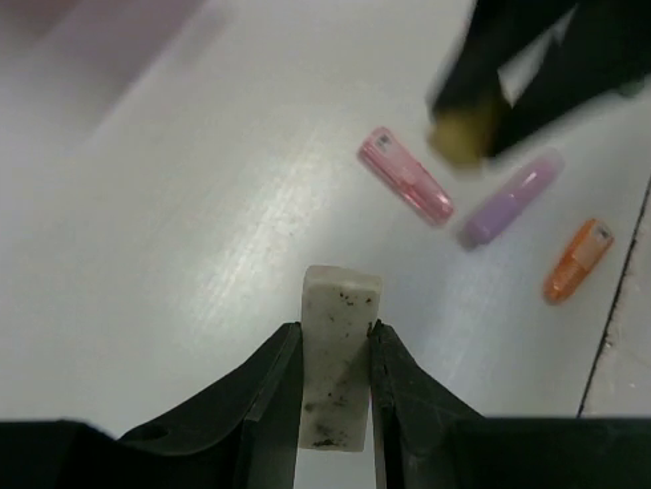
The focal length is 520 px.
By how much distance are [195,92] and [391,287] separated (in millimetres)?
193

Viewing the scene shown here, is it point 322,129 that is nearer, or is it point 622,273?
point 322,129

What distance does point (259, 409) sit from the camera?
0.088 meters

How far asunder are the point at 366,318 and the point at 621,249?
376mm

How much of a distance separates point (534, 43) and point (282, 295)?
22.4 cm

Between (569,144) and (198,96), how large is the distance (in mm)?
308

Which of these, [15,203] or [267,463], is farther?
[15,203]

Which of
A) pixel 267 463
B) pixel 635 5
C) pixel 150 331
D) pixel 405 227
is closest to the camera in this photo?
pixel 267 463

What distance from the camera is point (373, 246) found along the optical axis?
0.371 meters

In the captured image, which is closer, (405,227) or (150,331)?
(150,331)

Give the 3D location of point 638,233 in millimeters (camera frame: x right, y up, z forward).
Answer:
(269, 10, 431)

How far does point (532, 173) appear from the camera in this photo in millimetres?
413

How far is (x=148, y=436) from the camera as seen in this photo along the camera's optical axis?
73mm

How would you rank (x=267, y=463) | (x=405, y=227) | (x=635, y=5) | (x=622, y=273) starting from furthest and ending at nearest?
1. (x=622, y=273)
2. (x=405, y=227)
3. (x=635, y=5)
4. (x=267, y=463)

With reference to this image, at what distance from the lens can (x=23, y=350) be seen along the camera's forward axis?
0.301 metres

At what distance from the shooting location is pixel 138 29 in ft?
1.244

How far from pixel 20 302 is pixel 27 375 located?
0.139ft

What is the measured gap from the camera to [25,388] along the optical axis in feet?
0.968

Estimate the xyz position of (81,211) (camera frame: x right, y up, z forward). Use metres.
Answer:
(-0.151, 0.020, 0.332)

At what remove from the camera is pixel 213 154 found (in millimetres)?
364

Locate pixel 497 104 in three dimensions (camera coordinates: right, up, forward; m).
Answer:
(0.058, 0.047, 0.174)

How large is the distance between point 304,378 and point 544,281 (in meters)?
0.311

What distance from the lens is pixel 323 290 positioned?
132mm
